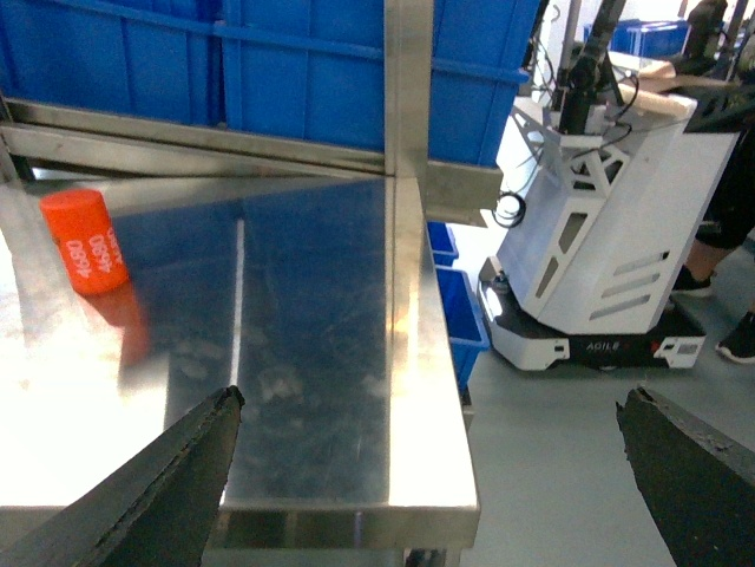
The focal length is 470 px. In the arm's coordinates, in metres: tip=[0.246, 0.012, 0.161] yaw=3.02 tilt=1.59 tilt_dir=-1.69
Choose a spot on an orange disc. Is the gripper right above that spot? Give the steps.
Orange disc: pixel (77, 217)
Spot straight below the gripper: below the picture
Error right in the picture ≈ -0.269 m
Error up in the picture ≈ 0.291 m
Picture right, in the arm's axes = (cos(yaw), sin(yaw)) = (cos(3.02), sin(3.02)) = (-0.993, 0.121)
Picture up, in the arm's axes = (-sin(yaw), cos(yaw)) = (-0.121, -0.993)
Move = error right · picture right + error up · picture up = -0.269 · (-0.993, 0.121) + 0.291 · (-0.121, -0.993) = (0.232, -0.322) m
Target = tip + move = (0.246, 0.012) + (0.232, -0.322) = (0.478, -0.310) m
Distance to move = √(0.232² + (-0.322)²) = 0.397 m
Lined up (within 0.02 m)? 0.397 ≥ 0.02, so no
